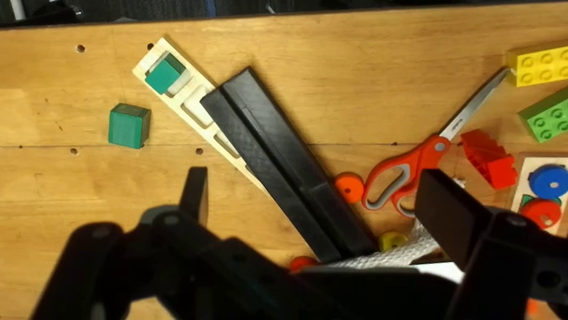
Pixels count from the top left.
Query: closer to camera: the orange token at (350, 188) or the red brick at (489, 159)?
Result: Closer: the red brick
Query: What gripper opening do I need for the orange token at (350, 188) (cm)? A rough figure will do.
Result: Close to 3 centimetres.
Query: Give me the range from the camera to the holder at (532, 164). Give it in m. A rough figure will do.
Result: 0.41 metres, roughly.
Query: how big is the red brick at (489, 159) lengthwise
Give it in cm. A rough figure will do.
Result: I make the red brick at (489, 159) about 7 centimetres.
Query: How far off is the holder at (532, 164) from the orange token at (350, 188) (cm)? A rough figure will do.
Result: 19 centimetres
